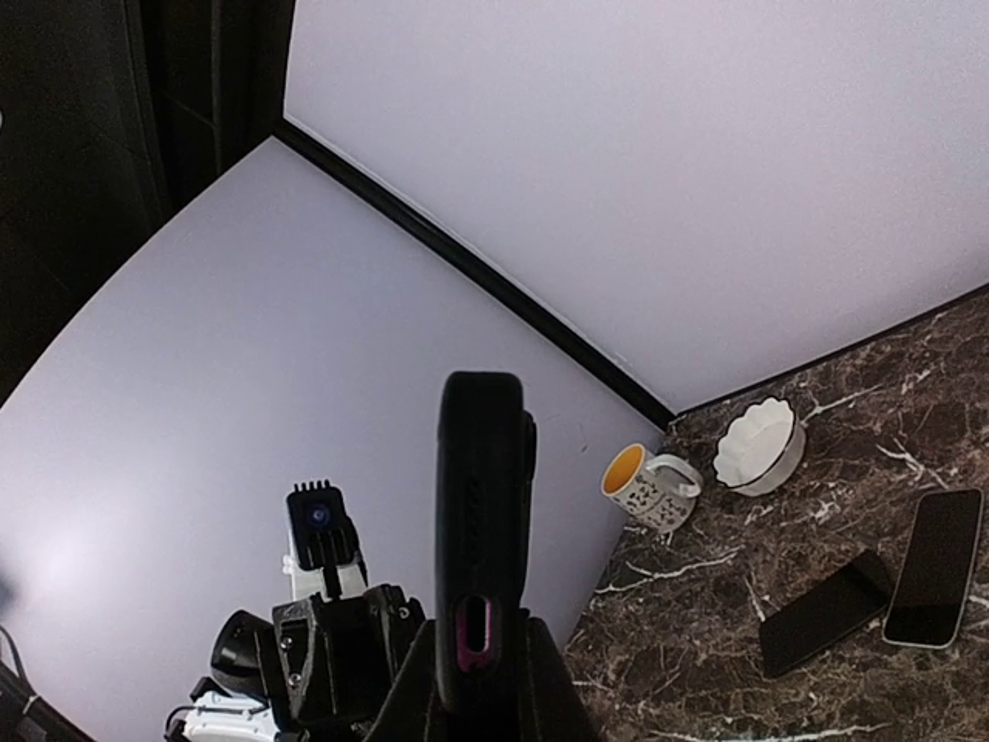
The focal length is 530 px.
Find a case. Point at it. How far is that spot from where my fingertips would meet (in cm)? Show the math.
Where the fingertips would meet: at (481, 641), depth ≈ 9.4 cm
Case: at (482, 495), depth ≈ 7.1 cm
Forward = object depth - fingertip depth = 7.1 - 9.4 = -2.3 cm
Right of the fingertips ≈ 0.0 cm
Down from the fingertips ≈ -3.5 cm
Distance = sqrt(forward^2 + right^2 + down^2) = sqrt((-2.3)^2 + 0.0^2 + (-3.5)^2) = 4.2 cm
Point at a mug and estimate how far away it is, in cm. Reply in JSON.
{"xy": [651, 486], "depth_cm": 68.5}
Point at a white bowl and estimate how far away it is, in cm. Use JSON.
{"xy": [759, 445], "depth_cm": 64.5}
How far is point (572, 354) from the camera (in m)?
0.97
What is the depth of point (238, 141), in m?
2.72
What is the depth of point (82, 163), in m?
2.41
